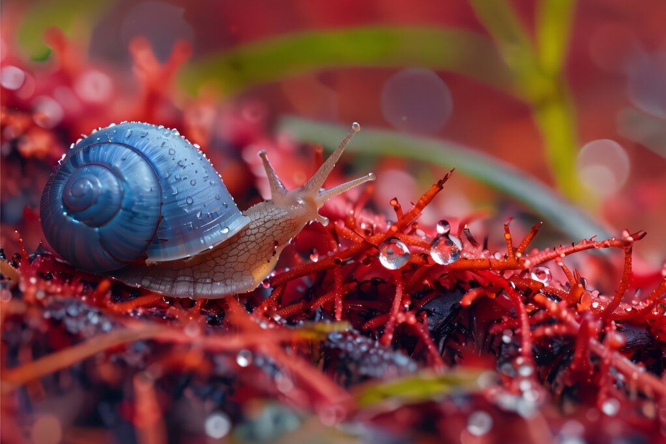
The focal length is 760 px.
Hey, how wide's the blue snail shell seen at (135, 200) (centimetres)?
1.8cm.
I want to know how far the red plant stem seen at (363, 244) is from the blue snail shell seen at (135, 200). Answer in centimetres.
2.2cm.
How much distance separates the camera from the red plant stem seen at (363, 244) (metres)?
0.070m.
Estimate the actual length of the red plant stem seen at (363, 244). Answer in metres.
0.020m.
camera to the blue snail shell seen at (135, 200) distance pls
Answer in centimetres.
7.2cm.
